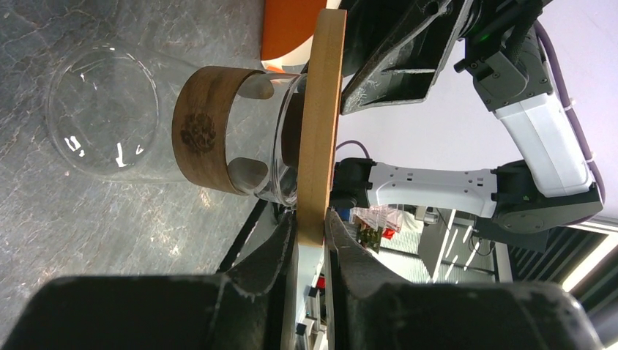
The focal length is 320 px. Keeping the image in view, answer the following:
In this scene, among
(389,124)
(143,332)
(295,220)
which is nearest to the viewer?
(143,332)

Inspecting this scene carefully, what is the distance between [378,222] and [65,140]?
31.44 inches

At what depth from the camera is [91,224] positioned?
209mm

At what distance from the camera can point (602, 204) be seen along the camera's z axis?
377 millimetres

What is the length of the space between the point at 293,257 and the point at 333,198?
45.7 centimetres

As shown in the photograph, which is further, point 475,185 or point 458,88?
point 458,88

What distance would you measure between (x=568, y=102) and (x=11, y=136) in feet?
1.539

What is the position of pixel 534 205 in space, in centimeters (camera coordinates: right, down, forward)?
(31.1, 4.2, 42.6)

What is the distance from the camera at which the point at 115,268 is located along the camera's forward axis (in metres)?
0.234

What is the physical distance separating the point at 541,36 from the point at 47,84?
40.4 centimetres

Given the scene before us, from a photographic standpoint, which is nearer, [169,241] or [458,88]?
[169,241]

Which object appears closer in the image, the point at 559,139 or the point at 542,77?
the point at 542,77

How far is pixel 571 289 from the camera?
9.823 feet

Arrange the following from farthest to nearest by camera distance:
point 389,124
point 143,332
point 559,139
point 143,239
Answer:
point 389,124
point 559,139
point 143,239
point 143,332

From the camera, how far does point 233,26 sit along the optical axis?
1.077 feet

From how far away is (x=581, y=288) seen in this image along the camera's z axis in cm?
288.1

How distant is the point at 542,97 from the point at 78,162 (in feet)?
1.289

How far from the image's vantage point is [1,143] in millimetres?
155

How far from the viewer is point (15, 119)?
0.158m

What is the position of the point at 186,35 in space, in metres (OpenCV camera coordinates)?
(-0.102, -0.116, 0.264)

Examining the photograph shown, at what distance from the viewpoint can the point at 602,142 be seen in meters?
0.695

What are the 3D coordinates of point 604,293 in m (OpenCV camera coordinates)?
(2.508, 1.005, 2.614)

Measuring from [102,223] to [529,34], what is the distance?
38.3 centimetres
